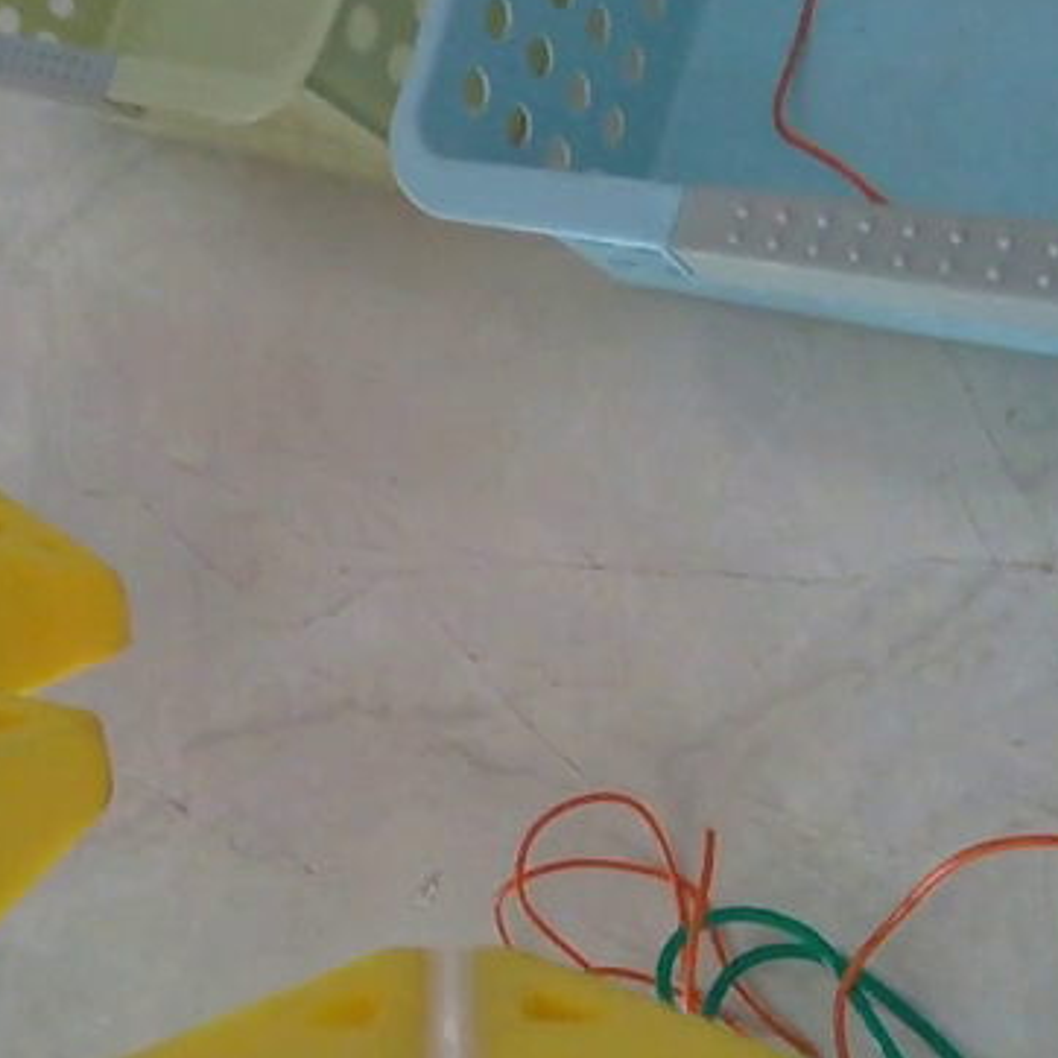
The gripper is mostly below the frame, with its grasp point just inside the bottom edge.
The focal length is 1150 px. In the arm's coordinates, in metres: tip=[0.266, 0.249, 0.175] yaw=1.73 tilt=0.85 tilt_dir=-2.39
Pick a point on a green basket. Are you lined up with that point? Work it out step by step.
Green basket: at (232, 7)
Where the gripper would land if lowered vertically: (889, 893)
Gap right in the picture ≈ -0.176 m
Gap up in the picture ≈ 0.274 m
Picture right, in the arm's axes = (cos(yaw), sin(yaw)) = (cos(1.73), sin(1.73)) = (-0.159, 0.987)
Picture up, in the arm's axes = (-sin(yaw), cos(yaw)) = (-0.987, -0.159)
Move = gap right × picture right + gap up × picture up = -0.176 × (-0.159, 0.987) + 0.274 × (-0.987, -0.159) = (-0.242, -0.217) m
Target = tip + move = (0.266, 0.249) + (-0.242, -0.217) = (0.024, 0.032) m
Distance to move = √((-0.242)² + (-0.217)²) = 0.325 m
Lined up (within 0.02 m)? 0.325 ≥ 0.02, so no
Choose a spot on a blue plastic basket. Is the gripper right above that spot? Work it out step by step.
Blue plastic basket: at (1044, 45)
Where the gripper would land if lowered vertically: (889, 893)
Gap right in the picture ≈ 0.047 m
Gap up in the picture ≈ 0.166 m
Picture right, in the arm's axes = (cos(yaw), sin(yaw)) = (cos(1.73), sin(1.73)) = (-0.159, 0.987)
Picture up, in the arm's axes = (-sin(yaw), cos(yaw)) = (-0.987, -0.159)
Move = gap right × picture right + gap up × picture up = 0.047 × (-0.159, 0.987) + 0.166 × (-0.987, -0.159) = (-0.171, 0.020) m
Target = tip + move = (0.266, 0.249) + (-0.171, 0.020) = (0.095, 0.269) m
Distance to move = √((-0.171)² + 0.020²) = 0.172 m
Lined up (within 0.02 m)? 0.172 ≥ 0.02, so no
